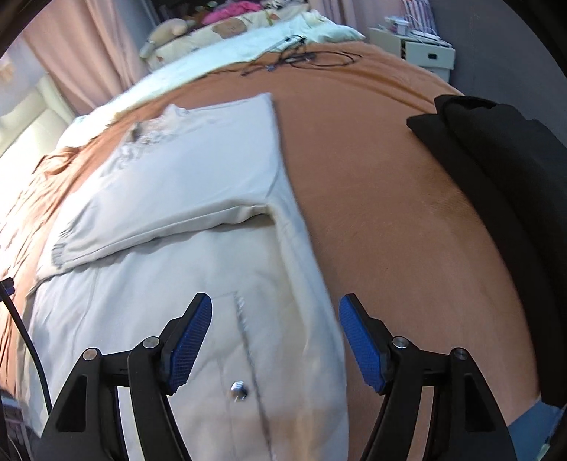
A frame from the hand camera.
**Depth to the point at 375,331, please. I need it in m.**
Approximately 0.080 meters.

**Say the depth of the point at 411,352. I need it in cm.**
The depth is 6.6 centimeters.

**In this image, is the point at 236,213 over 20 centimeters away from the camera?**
yes

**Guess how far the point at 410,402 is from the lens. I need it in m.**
I'd say 0.046 meters.

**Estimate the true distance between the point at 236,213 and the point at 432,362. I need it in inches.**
Close to 8.9 inches.

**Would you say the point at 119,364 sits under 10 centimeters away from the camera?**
yes

